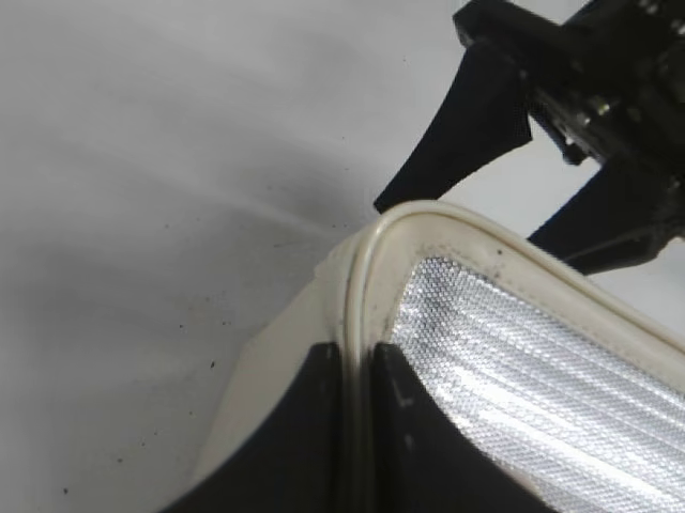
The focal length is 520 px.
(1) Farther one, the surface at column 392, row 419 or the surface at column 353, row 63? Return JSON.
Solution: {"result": "surface at column 353, row 63"}
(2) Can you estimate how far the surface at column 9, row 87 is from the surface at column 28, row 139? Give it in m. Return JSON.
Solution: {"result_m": 0.032}
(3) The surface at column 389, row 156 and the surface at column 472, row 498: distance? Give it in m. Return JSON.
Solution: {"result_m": 0.271}
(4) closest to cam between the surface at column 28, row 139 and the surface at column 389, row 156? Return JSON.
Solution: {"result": "surface at column 28, row 139"}
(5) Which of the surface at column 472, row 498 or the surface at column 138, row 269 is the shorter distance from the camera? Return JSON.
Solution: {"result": "surface at column 472, row 498"}
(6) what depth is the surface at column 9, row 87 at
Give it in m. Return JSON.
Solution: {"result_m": 0.269}
